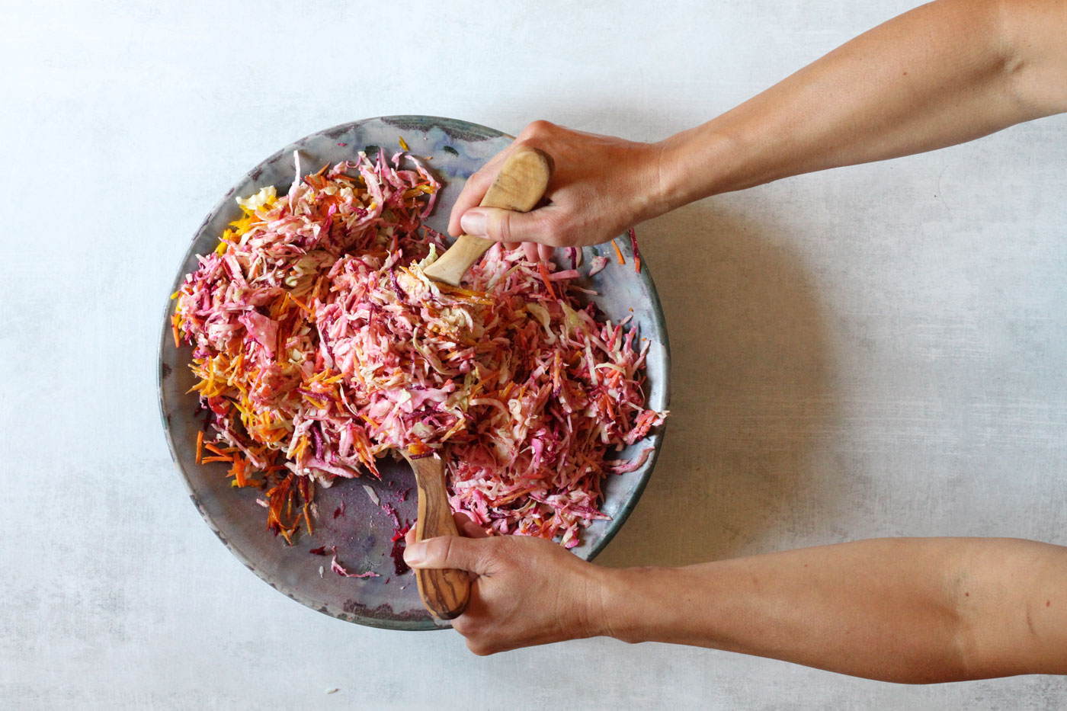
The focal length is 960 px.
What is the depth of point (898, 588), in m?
0.515
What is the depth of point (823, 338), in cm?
73.6
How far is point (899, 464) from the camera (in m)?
0.733
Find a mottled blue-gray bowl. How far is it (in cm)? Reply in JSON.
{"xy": [398, 479], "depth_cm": 67.4}
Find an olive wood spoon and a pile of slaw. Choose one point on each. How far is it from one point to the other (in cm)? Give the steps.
Olive wood spoon: at (434, 524), depth ~ 59.3 cm
Pile of slaw: at (402, 357), depth ~ 61.5 cm
Offset in the image plane ~ 10.6 cm
Depth offset = 61.5 - 59.3 = 2.2 cm
Total distance = sqrt(offset in the image plane**2 + depth offset**2) = sqrt(10.6**2 + 2.2**2) = 10.8 cm
